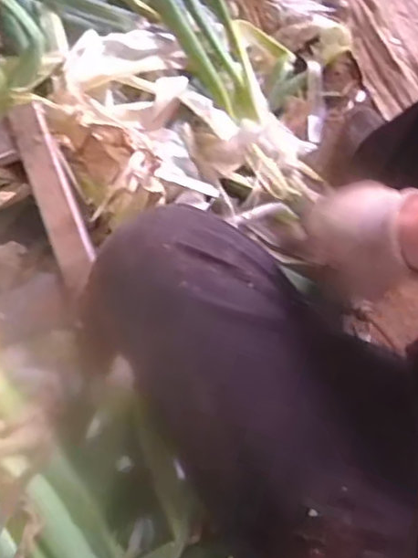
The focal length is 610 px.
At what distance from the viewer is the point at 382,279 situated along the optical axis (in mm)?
446

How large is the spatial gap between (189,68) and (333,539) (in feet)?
2.239

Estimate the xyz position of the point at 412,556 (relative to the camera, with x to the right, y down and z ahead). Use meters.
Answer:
(0.130, 0.175, 0.400)

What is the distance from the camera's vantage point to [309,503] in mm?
411

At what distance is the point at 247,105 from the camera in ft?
2.931

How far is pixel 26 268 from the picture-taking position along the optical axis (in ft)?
2.582

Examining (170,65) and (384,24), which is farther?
(384,24)

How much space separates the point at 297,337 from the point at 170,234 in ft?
0.404

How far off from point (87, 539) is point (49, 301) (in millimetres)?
195

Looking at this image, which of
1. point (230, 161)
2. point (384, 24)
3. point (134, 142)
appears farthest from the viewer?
point (384, 24)

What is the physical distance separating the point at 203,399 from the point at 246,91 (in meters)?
0.595

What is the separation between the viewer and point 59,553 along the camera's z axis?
0.453 meters

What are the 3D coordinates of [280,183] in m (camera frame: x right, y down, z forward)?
(0.108, -0.146, 0.903)

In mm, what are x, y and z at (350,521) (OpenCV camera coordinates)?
(93, 155, 407)

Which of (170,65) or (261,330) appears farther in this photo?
(170,65)

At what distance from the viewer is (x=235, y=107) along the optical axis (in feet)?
2.896

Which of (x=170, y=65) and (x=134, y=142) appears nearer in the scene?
(x=134, y=142)

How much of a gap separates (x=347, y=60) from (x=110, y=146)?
459 mm

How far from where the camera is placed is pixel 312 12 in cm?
97.4

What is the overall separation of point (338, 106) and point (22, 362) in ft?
2.155

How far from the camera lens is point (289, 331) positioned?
0.456 m

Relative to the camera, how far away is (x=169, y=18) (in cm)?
88.2

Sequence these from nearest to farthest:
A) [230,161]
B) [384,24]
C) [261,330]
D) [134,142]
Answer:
1. [261,330]
2. [134,142]
3. [230,161]
4. [384,24]
